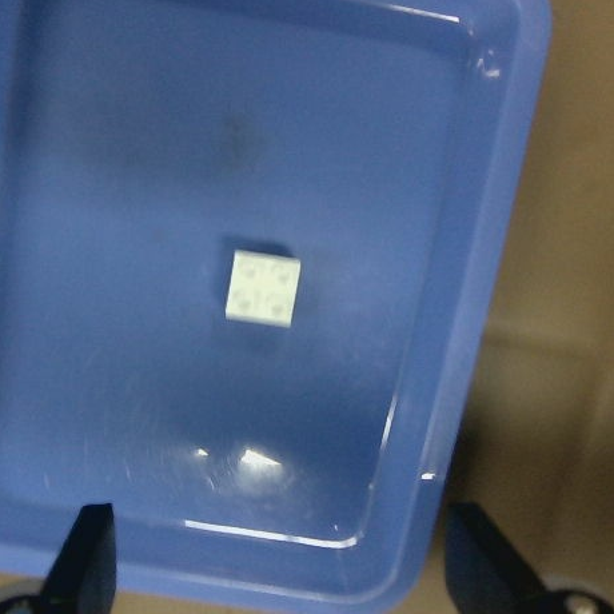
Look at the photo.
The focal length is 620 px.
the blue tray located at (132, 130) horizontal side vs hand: left
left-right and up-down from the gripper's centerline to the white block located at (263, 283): left: 0.0 centimetres / up: 4.7 centimetres
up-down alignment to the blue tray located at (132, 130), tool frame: up: 12.3 centimetres
